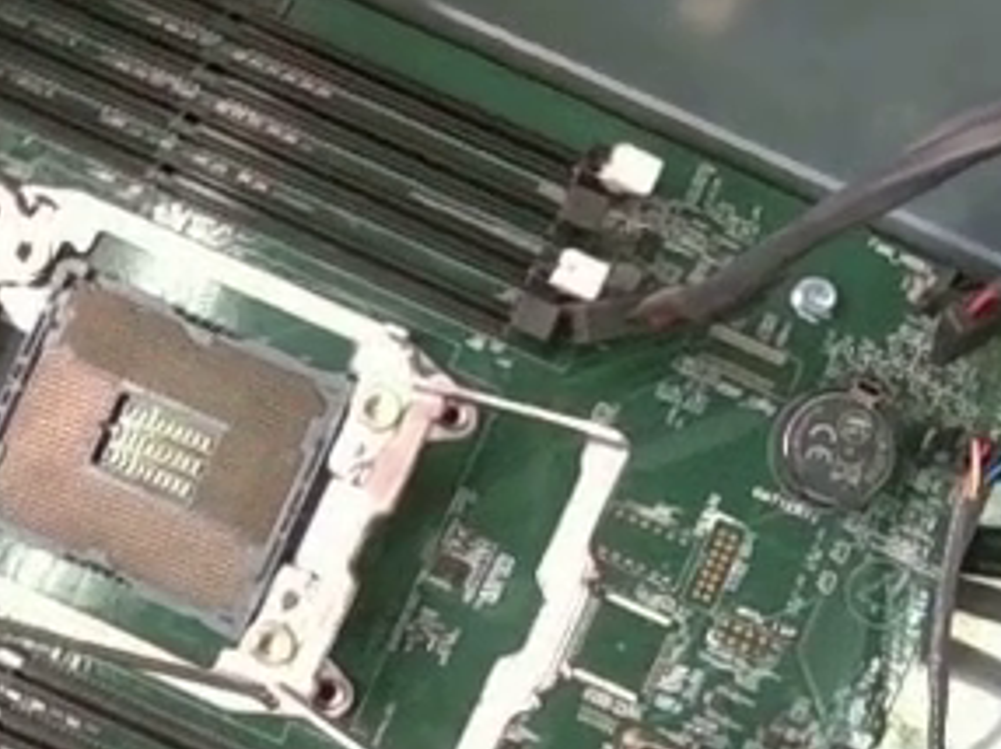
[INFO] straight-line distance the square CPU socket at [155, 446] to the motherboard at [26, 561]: 3.2 centimeters.
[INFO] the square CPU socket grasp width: 5.9 centimeters.
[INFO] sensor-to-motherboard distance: 25.3 centimeters.
